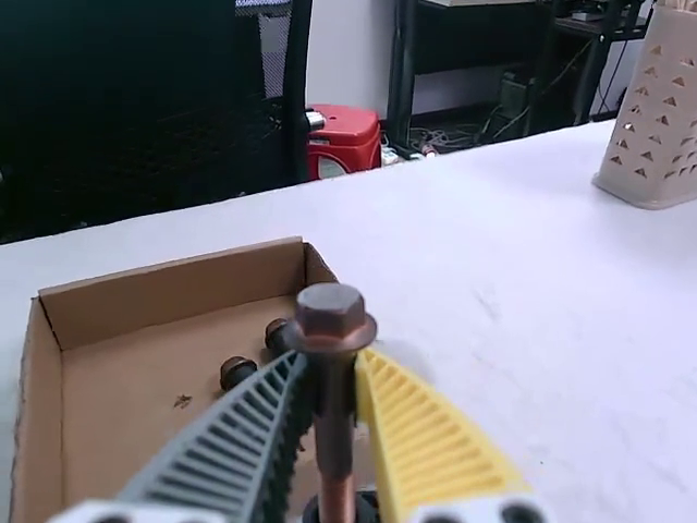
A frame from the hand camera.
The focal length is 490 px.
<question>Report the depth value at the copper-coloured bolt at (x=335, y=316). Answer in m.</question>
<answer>0.108m</answer>
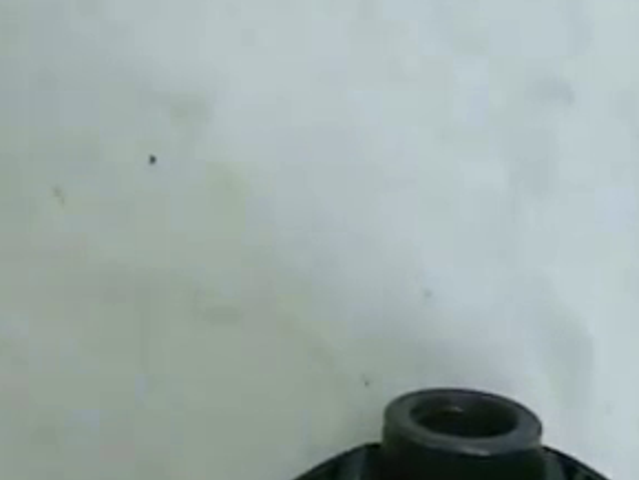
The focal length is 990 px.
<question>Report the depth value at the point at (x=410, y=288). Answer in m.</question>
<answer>0.130m</answer>
